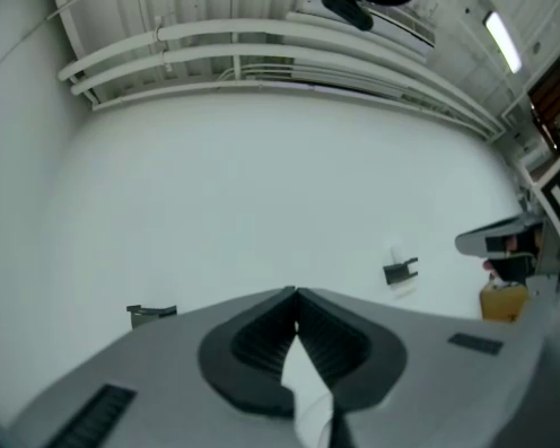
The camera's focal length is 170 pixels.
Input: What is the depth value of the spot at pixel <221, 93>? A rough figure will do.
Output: 114 centimeters
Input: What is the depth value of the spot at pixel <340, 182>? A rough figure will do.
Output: 91 centimeters
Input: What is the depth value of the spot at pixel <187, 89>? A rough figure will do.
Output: 111 centimeters
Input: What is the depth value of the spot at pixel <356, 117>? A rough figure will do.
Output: 115 centimeters
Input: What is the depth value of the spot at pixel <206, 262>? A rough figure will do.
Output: 71 centimeters
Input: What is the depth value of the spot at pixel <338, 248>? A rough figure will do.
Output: 78 centimeters
